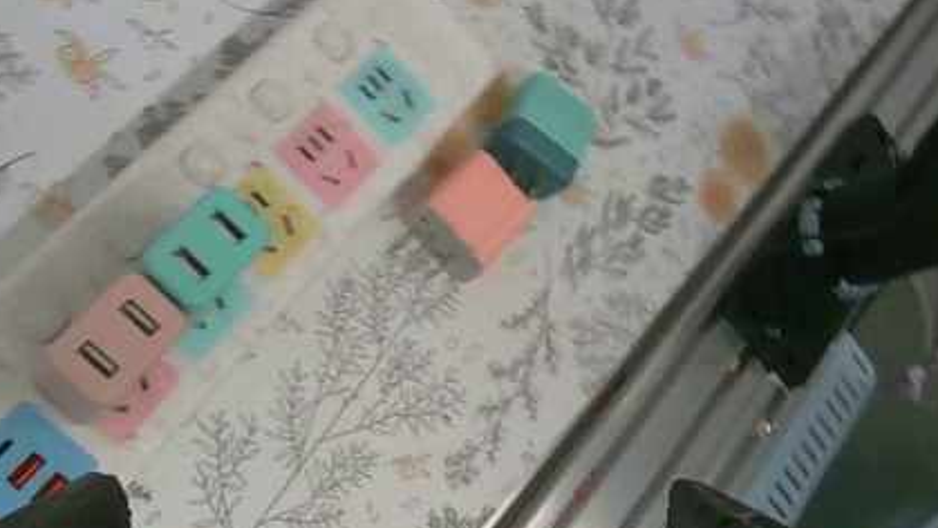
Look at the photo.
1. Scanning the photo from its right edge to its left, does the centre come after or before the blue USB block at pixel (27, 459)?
Before.
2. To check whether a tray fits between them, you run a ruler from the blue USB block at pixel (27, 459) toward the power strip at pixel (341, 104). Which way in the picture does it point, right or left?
Right.
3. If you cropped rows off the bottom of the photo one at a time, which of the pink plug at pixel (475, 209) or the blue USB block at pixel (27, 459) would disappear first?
The blue USB block.
